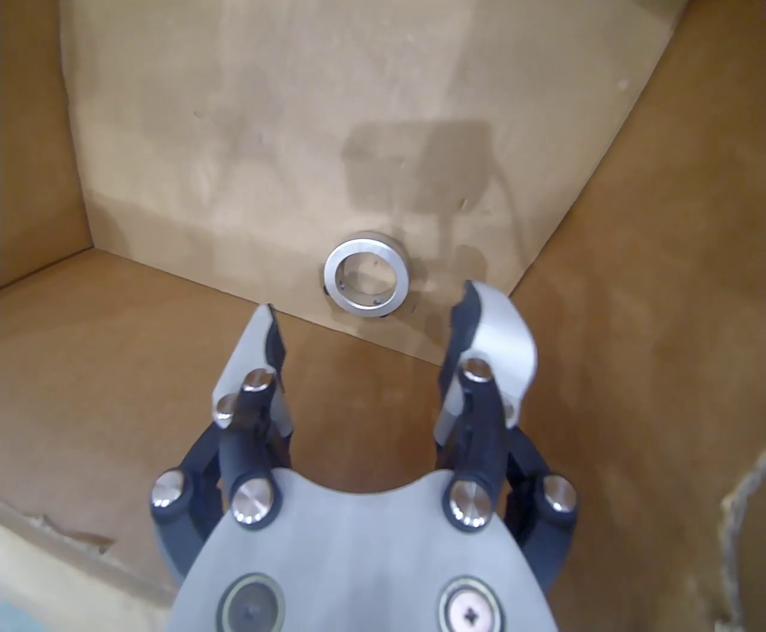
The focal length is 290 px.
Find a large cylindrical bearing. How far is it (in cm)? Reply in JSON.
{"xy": [371, 306], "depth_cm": 17.6}
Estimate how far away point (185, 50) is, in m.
0.129
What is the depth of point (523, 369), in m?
0.077
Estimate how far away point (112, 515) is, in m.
0.096
